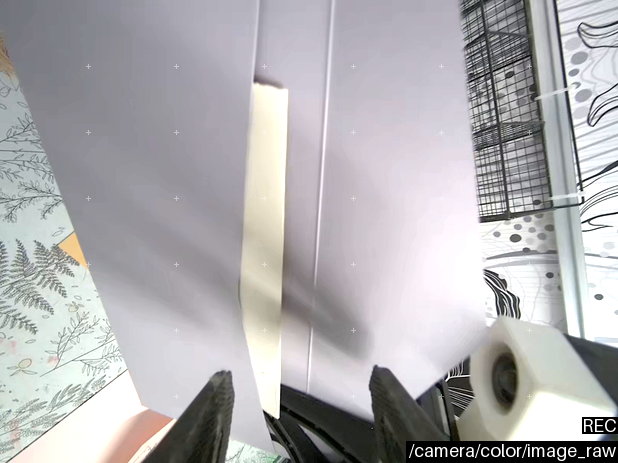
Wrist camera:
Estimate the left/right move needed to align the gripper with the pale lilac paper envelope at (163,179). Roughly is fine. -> Left 47 millimetres.
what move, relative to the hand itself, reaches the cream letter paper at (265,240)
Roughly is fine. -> Left 12 millimetres, up 44 millimetres and forward 18 millimetres.
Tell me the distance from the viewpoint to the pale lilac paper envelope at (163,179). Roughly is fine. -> 90 millimetres.
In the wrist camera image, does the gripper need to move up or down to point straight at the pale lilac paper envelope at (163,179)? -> Up.
